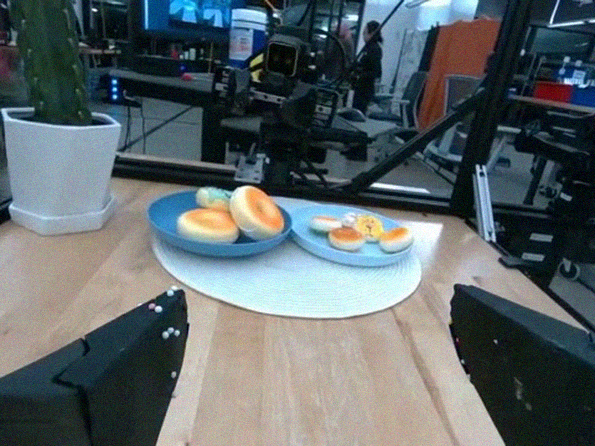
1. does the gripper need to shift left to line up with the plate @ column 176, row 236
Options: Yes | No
Yes
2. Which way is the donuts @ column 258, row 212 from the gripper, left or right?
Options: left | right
left
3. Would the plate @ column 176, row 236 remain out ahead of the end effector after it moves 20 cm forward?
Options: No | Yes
Yes
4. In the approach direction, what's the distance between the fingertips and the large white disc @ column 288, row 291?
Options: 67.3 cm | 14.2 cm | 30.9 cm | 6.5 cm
30.9 cm
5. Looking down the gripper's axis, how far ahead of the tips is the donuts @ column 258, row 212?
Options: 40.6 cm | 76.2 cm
40.6 cm
